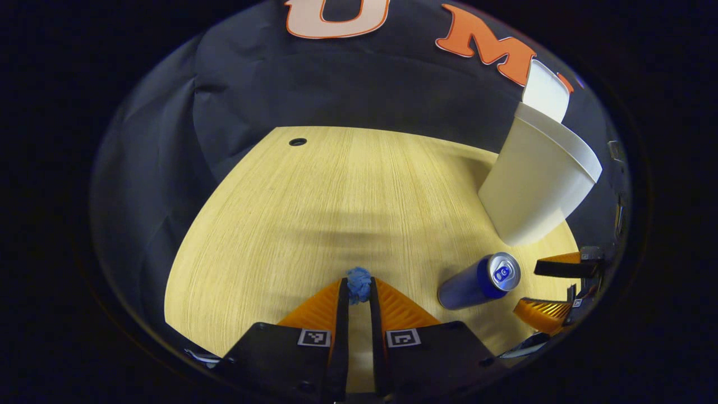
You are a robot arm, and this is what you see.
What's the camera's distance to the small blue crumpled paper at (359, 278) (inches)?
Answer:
Along the camera's viewing axis, the small blue crumpled paper at (359, 278) is 5.1 in out.
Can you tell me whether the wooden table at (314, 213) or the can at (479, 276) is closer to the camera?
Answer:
Between the wooden table at (314, 213) and the can at (479, 276), the one that comes first in depth is the can.
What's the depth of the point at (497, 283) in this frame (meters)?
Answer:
The camera sees the point at (497, 283) at a depth of 0.109 m.
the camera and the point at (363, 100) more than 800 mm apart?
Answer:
No.
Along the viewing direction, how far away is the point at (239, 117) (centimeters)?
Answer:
Looking through the camera, the point at (239, 117) is about 42.2 cm away.
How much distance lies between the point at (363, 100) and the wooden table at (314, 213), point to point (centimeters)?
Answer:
The vector from the point at (363, 100) to the wooden table at (314, 213) has a length of 40.3 cm.
